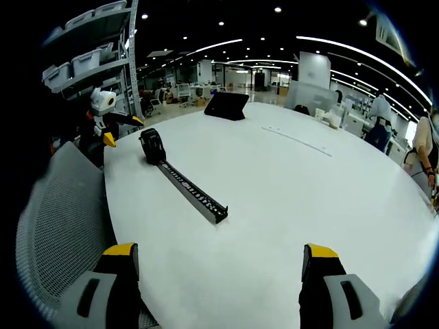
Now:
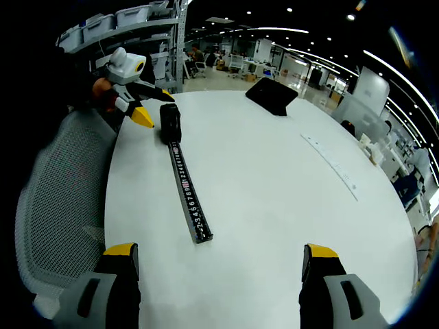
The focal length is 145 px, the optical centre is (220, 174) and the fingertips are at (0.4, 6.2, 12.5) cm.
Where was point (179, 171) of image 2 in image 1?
[175, 177]
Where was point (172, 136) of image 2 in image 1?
[158, 157]
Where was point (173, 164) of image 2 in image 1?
[168, 175]
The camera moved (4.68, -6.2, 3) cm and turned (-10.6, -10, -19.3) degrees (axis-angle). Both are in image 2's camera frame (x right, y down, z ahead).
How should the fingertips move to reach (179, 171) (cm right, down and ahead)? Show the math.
In image 1: (175, 177)
Lens distortion: small
Without the rotation = (175, 177) rotated by (10.6, 10, 19.3) degrees = (206, 140)
Parallax in y = 140 - 171 = -31 px
Pixels from centre = 140 - 174 = -34 px
Depth = (focal length · move down - pixels from centre · move ahead) / parallax = (145 · (-6.2) - (-34) · 3) / (-31) = (-899 - (-102)) / (-31) = -797 / (-31) = 25.7 cm
Right of the camera ≈ -7.5 cm
Down from the camera ≈ -0.6 cm
Offset = (right, down, depth) - fingertips = (-7.5, -0.6, 25.7) - (0.4, 6.2, 12.5) = (-7.9, -6.8, 13.2) cm
Would closing now pinch that exact spot? no
